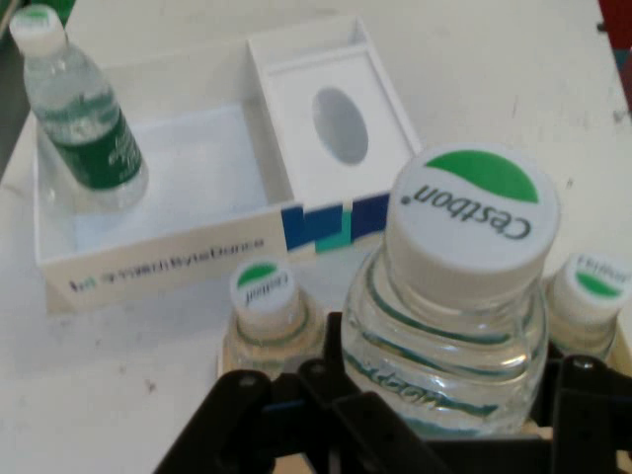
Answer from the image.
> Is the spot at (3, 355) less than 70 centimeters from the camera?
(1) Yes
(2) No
1
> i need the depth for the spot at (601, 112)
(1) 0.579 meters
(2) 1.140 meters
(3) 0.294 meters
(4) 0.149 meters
1
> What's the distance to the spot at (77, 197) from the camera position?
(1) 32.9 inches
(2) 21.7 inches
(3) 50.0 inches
2
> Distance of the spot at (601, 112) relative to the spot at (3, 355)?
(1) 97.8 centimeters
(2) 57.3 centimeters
2
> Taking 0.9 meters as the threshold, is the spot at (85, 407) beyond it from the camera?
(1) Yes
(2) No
2
